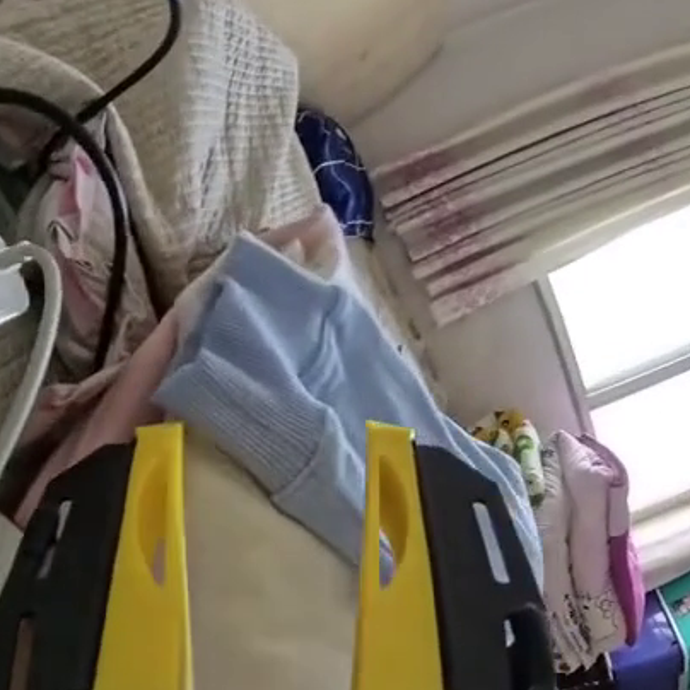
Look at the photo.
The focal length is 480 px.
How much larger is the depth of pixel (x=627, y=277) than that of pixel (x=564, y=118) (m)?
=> 0.39m
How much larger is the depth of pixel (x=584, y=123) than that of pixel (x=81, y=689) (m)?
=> 1.84m
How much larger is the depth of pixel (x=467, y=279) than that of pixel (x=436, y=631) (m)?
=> 1.99m
